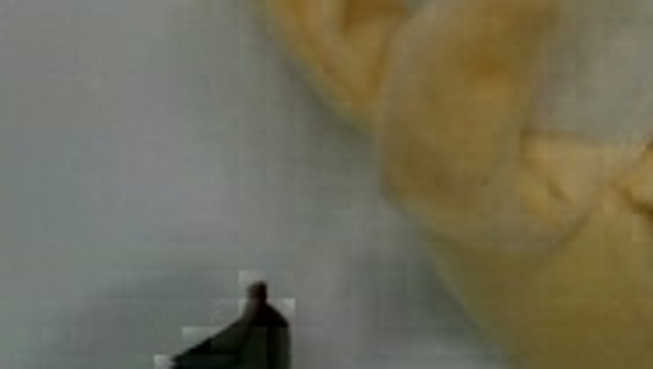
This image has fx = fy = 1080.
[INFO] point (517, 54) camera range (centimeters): 13.9
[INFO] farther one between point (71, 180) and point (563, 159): point (71, 180)
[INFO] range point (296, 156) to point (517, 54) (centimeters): 4.7
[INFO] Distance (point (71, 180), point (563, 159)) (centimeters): 7.8
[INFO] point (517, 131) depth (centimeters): 14.2
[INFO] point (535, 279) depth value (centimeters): 15.0
